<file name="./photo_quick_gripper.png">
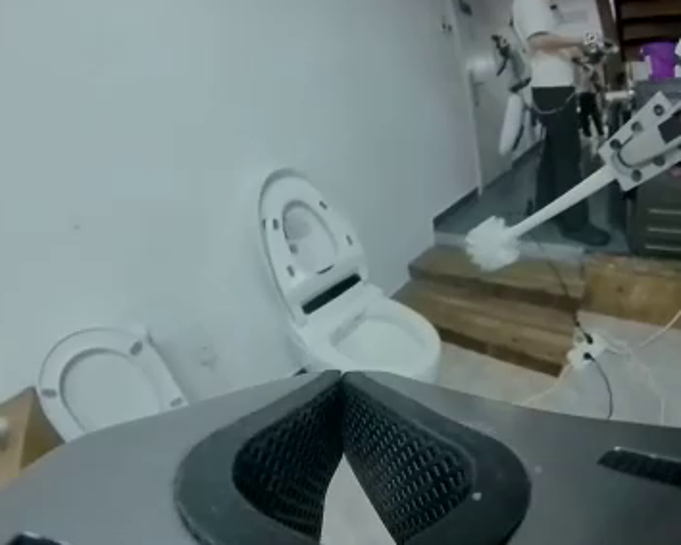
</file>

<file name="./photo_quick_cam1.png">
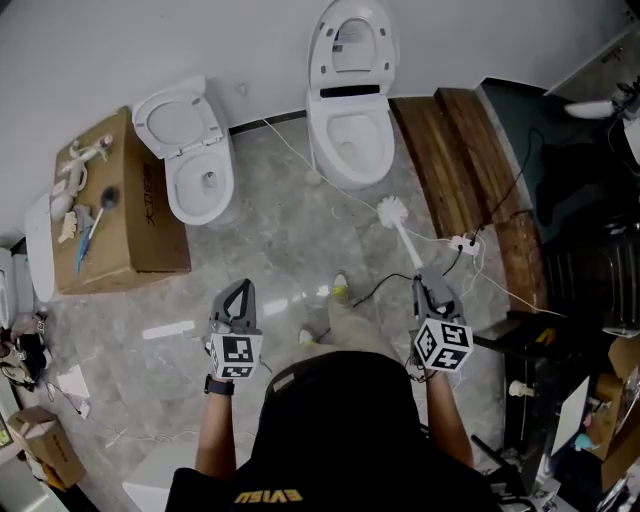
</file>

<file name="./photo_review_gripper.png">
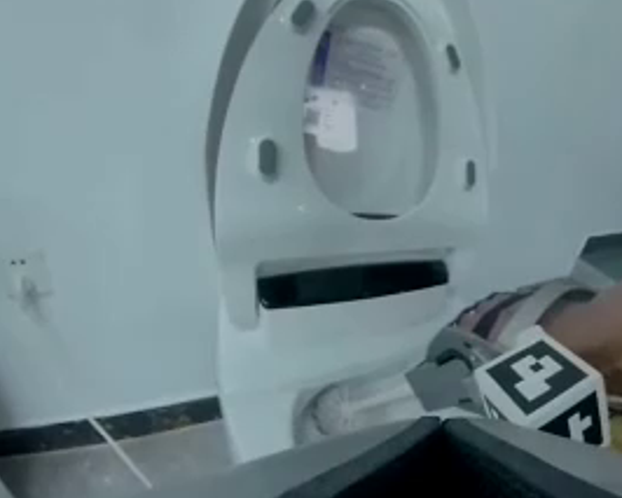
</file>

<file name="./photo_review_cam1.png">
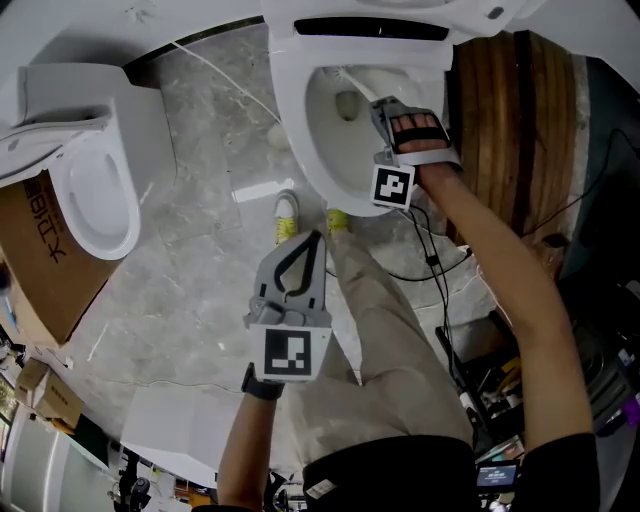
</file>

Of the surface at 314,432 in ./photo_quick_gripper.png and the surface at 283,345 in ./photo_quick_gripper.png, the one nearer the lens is the surface at 314,432 in ./photo_quick_gripper.png.
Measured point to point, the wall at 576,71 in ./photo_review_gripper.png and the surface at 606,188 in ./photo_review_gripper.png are 0.587m apart.
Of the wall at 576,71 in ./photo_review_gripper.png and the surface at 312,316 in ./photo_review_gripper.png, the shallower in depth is the surface at 312,316 in ./photo_review_gripper.png.
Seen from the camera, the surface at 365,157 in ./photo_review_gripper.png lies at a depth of 0.522m.
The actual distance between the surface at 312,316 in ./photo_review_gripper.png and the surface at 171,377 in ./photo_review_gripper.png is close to 0.440m.
